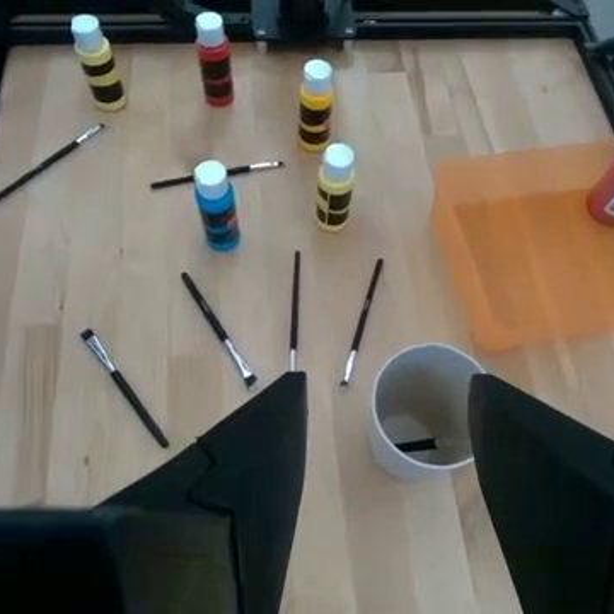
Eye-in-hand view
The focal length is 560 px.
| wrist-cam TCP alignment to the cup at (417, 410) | 5.2 centimetres to the right, 19.3 centimetres down |
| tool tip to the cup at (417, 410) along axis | 31.1 centimetres |
